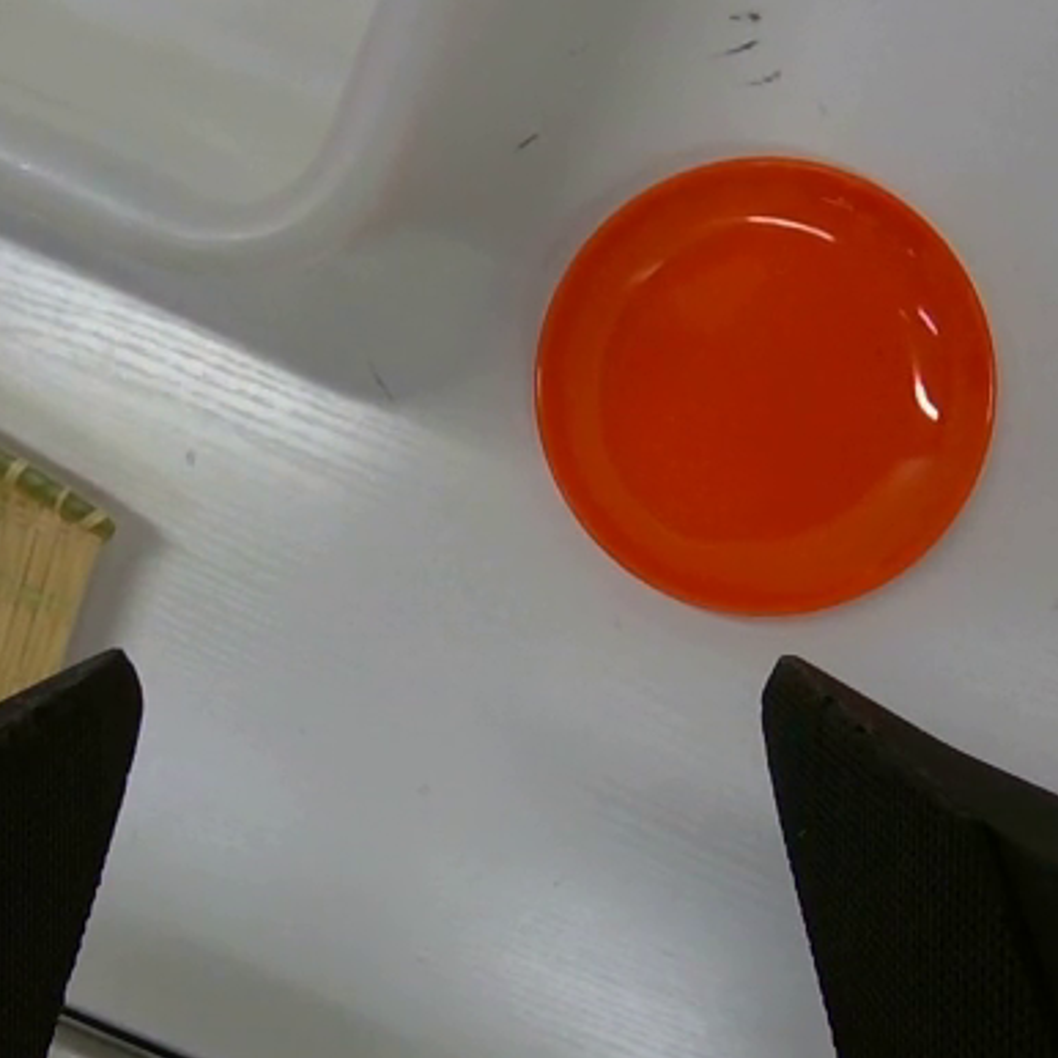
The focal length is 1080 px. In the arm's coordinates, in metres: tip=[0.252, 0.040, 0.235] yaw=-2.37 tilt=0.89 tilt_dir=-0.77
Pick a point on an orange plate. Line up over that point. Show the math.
Orange plate: pixel (768, 354)
Spot straight below the gripper: (500, 605)
Offset right in the image ~ 0.090 m
Offset up in the image ~ 0.085 m
Image right, in the arm's axes = (cos(yaw), sin(yaw)) = (cos(-2.37), sin(-2.37)) = (-0.717, -0.697)
Image up, in the arm's axes = (-sin(yaw), cos(yaw)) = (0.697, -0.717)
Move = offset right * image right + offset up * image up = 0.090 * (-0.717, -0.697) + 0.085 * (0.697, -0.717) = (-0.005, -0.124) m
New position = tip + move = (0.252, 0.040) + (-0.005, -0.124) = (0.247, -0.084) m
Distance to move = sqrt((-0.005)**2 + (-0.124)**2) = 0.124 m
Already lined up (within 0.02 m)? 0.124 >= 0.02, so no
